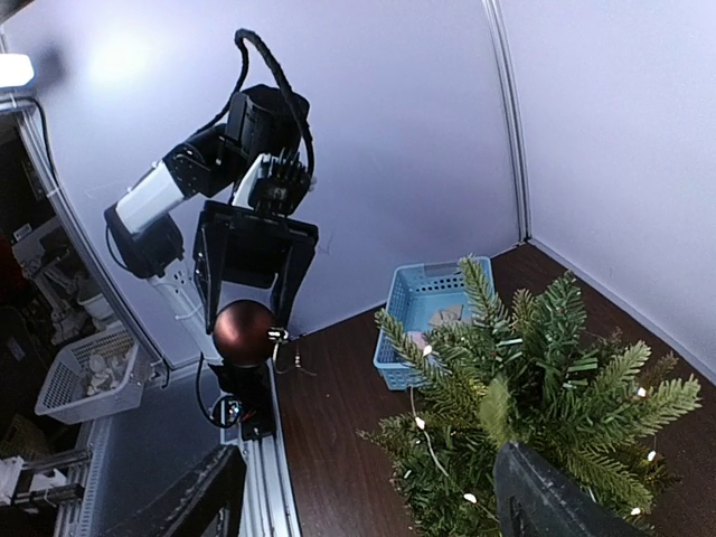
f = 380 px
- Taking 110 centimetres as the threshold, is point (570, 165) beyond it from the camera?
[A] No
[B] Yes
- [A]
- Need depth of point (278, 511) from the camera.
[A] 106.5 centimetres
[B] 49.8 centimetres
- [B]
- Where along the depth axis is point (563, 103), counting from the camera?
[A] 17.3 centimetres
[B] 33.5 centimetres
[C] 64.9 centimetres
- [C]
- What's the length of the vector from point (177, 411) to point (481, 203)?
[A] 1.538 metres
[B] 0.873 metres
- [B]
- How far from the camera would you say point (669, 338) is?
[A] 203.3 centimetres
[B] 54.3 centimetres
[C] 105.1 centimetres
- [B]
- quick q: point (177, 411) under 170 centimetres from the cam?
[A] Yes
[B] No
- [A]
